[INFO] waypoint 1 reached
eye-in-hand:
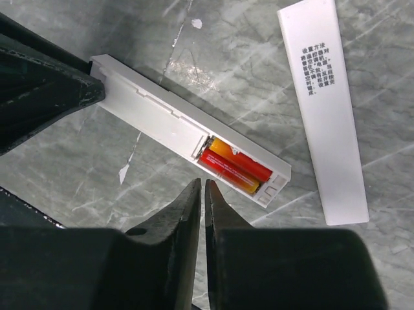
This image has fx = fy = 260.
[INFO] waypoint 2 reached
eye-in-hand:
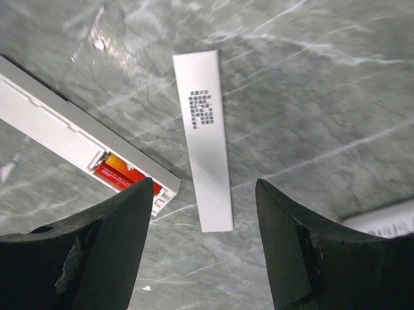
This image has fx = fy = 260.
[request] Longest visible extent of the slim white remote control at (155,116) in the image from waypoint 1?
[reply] 0.145 metres
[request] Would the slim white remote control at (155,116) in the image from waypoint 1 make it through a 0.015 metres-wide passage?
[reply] no
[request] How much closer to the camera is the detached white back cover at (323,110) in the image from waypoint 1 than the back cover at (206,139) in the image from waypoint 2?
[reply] 0.031 metres
